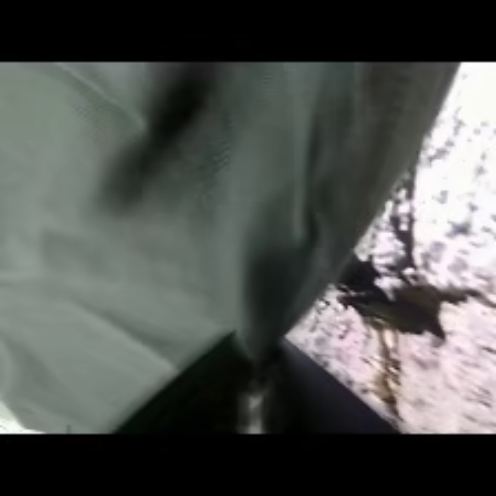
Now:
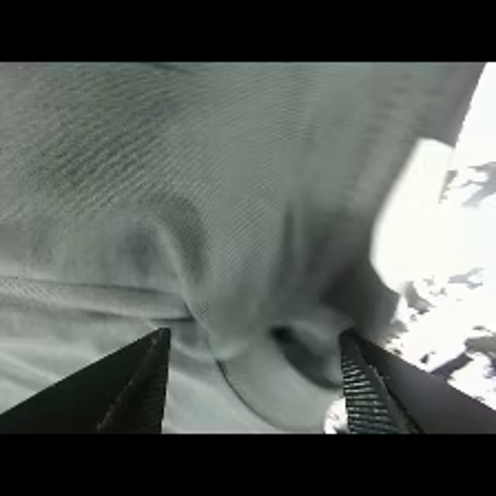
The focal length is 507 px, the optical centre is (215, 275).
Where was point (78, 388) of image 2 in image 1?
on the gripper
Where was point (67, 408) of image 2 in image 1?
on the gripper
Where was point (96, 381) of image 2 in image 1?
on the gripper
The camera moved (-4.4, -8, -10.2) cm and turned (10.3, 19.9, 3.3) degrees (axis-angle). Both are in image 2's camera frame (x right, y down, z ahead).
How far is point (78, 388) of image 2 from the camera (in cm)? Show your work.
In image 1: it moves with the camera, so can't triangulate
Depth by eye ≈ 12.2 cm
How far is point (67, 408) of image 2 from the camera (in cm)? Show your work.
In image 1: it moves with the camera, so can't triangulate
Depth by eye ≈ 11.2 cm
